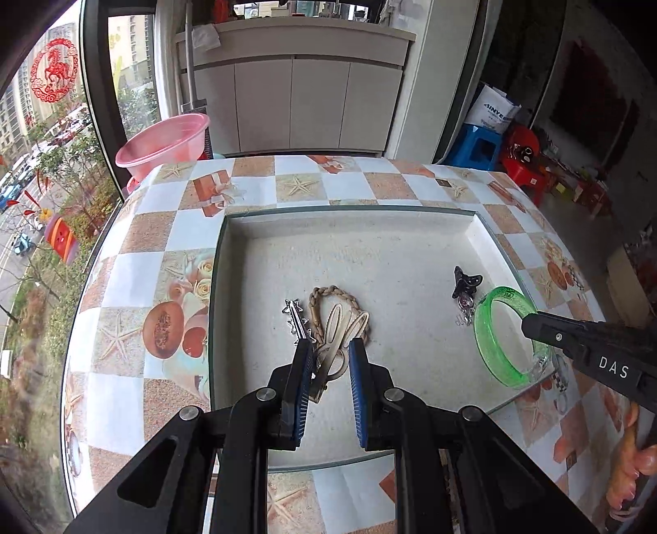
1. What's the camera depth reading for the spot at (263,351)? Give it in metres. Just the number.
0.184
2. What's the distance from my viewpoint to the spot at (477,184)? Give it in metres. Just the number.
0.381
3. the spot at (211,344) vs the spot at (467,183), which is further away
spot at (467,183)
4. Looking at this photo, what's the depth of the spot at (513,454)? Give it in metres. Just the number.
0.042
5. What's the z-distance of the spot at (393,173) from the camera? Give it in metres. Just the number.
0.358
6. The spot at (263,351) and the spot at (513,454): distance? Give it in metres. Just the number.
0.174
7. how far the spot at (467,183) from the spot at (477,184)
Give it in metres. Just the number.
0.026
